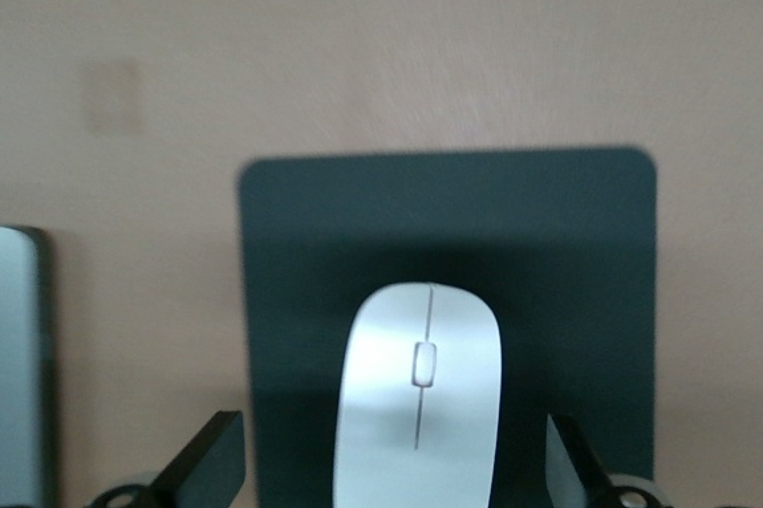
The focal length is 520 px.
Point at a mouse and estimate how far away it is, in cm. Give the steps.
Position in the image: (419, 391)
Edges: (339, 409), (497, 421)
Size in pixels = sqrt((497 - 339)^2 + (421 - 409)^2) = 158 px
True size: about 5.6 cm
Depth = focal length * true size / size in pixels = 520 * 5.6 / 158 = 18.4 cm
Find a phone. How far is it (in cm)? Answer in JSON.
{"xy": [28, 368], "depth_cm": 20.0}
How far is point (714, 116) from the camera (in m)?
0.198
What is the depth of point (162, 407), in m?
0.212
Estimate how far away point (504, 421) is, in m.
0.208
